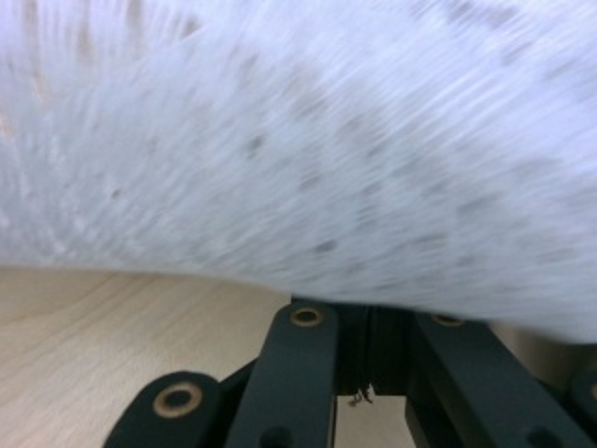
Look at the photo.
**Estimate the real-world distance between the surface at x=375, y=118 and the surface at x=340, y=45. Reply in plain English.**
Estimated: 1.3 centimetres.

**Under 15 centimetres from the camera, the surface at x=329, y=116? True or false?**
true

**Looking at this photo, what's the depth of the surface at x=400, y=381? Reply in plain English.**
Close to 8.0 centimetres.

**Could you estimate how far the surface at x=489, y=71 is from the camera? Reply in plain English.**
Close to 6.1 centimetres.

**need distance the surface at x=329, y=116 to the surface at x=489, y=71
Reply in plain English.**
Looks like 2.6 centimetres.

**Could you estimate how far the surface at x=422, y=133 is from the camera? Reply in plain English.**
Maybe 6.4 centimetres.

**So how far away from us is the surface at x=340, y=45 in this picture? Reply in plain English.**
It's 6.5 centimetres away.

**What is the direct line distance between the surface at x=422, y=133 and the surface at x=400, y=381? Reply in plain English.**
roughly 4.9 centimetres

